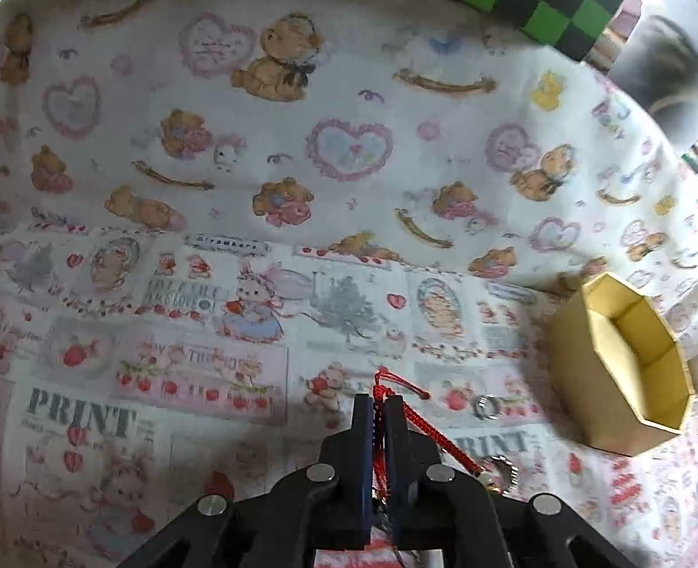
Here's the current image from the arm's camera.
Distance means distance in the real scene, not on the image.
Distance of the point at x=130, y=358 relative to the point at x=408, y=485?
That's roughly 11.5 cm.

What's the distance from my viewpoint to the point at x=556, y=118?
About 12.2 cm from the camera.

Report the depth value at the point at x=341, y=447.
It's about 8.4 cm away.

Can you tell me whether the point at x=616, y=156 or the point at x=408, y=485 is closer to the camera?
The point at x=408, y=485 is in front.

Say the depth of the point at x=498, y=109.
The depth is 12.3 cm.

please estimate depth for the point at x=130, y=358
About 11.8 cm from the camera.

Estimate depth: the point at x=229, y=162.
14.1 cm or so.

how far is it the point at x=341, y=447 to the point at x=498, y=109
It's about 13.9 cm.

